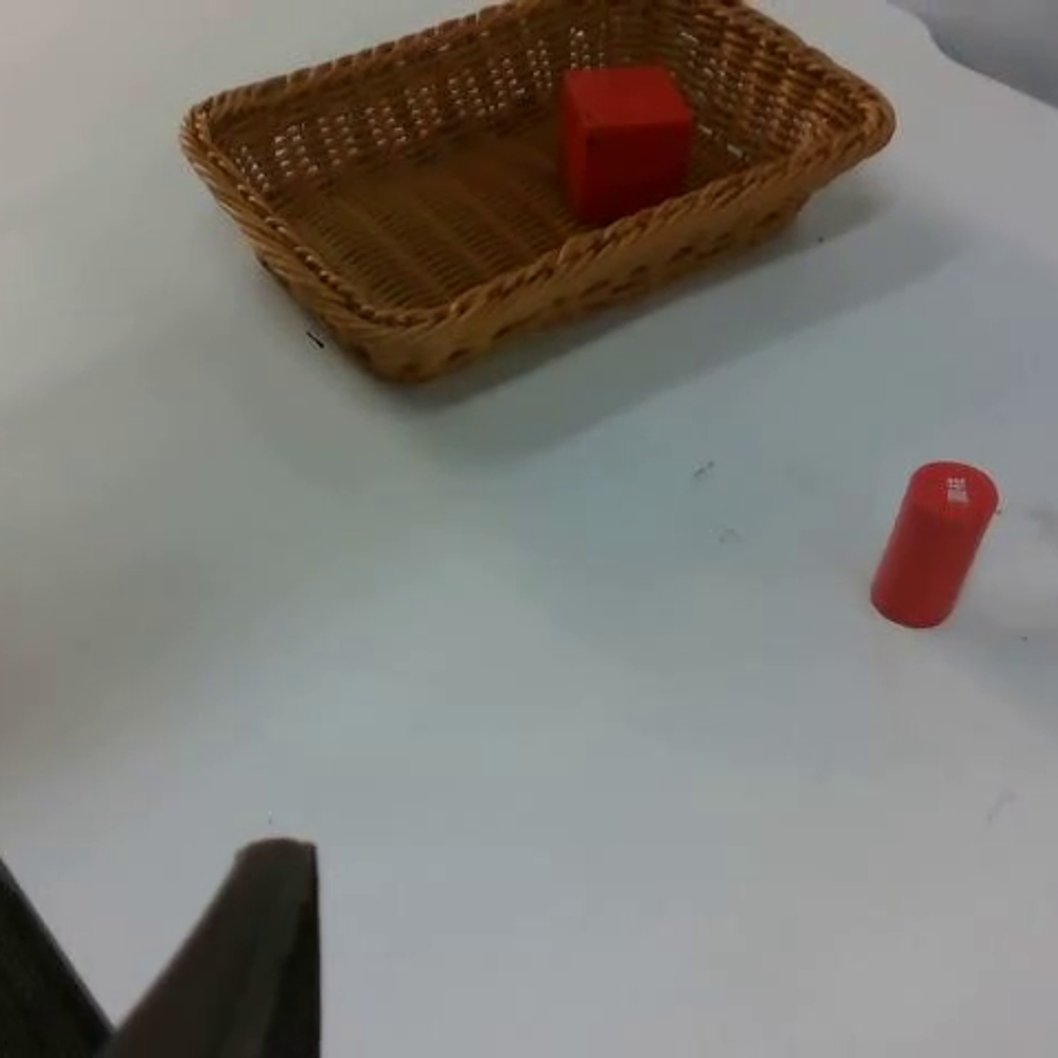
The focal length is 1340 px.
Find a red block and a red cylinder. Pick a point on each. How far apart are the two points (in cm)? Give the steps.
Red block: pixel (627, 120), depth ≈ 61.1 cm
Red cylinder: pixel (951, 501), depth ≈ 45.5 cm
Difference in the image plane ≈ 19.7 cm
Depth difference = 61.1 − 45.5 = 15.6 cm
Distance = √(difference in the image plane² + depth difference²) = √(19.7² + 15.6²) = 25.1 cm
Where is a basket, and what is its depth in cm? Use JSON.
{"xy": [386, 175], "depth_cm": 67.8}
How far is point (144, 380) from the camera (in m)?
0.596
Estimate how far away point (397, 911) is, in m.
0.422
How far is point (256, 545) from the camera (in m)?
0.528
